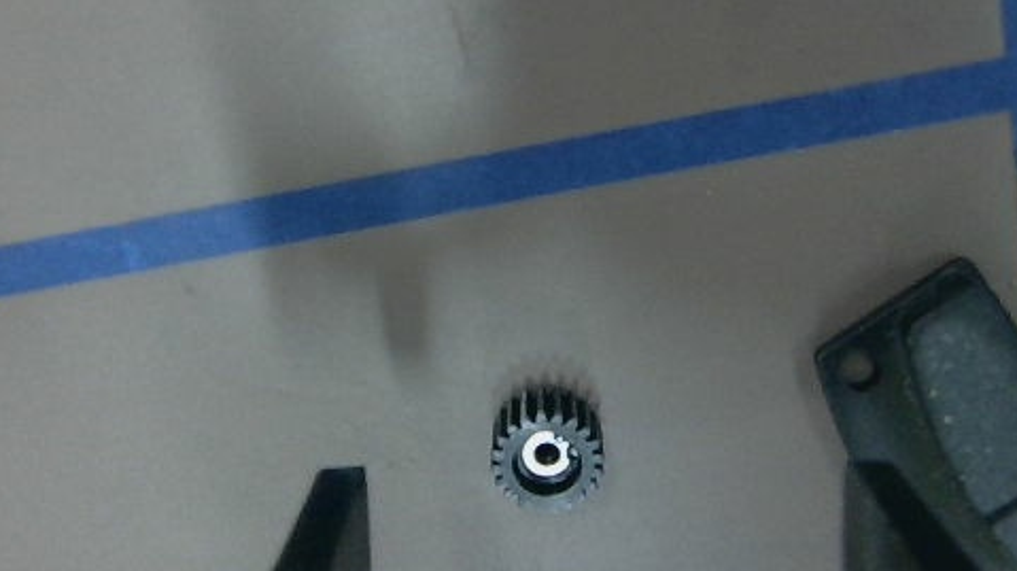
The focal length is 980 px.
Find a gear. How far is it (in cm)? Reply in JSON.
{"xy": [546, 434], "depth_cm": 18.8}
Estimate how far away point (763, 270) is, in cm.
18.7
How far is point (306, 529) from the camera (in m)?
0.138
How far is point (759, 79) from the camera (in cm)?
17.8
